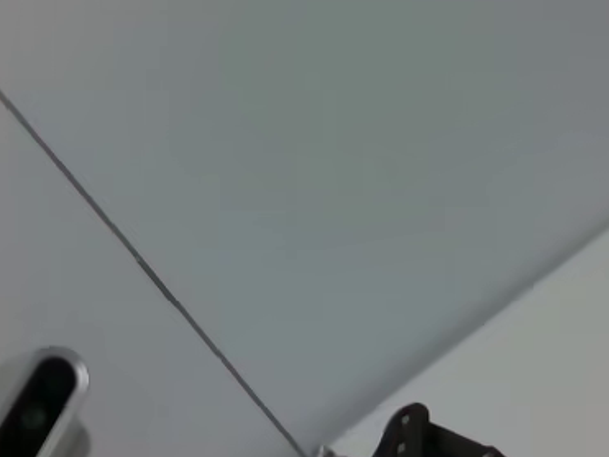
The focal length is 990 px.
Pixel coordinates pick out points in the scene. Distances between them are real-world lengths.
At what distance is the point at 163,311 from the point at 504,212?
10.63 inches

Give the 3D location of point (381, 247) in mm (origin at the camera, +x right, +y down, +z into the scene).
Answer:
(58, 14, 750)

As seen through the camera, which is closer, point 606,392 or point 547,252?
point 606,392

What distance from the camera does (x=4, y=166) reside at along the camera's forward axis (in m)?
0.671

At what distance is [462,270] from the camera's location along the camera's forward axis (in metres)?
0.771

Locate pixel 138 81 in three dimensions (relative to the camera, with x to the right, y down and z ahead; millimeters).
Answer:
(-113, -100, 677)

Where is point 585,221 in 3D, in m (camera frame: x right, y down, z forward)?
(0.223, -0.006, 0.786)

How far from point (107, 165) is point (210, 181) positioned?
72mm

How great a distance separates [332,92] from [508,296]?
220 millimetres

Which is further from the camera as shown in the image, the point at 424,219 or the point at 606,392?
the point at 424,219

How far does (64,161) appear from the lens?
680mm

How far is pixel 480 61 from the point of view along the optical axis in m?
0.731

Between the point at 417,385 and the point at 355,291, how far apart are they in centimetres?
9.4

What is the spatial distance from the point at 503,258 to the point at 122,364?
299 mm

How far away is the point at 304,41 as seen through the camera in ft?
2.288

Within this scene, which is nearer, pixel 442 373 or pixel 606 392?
pixel 606 392

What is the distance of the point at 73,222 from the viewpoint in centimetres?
69.1

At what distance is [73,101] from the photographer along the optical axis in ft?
2.200

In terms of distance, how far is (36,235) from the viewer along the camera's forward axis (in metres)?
0.688

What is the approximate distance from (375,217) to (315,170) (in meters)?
0.060

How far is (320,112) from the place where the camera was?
2.337 ft
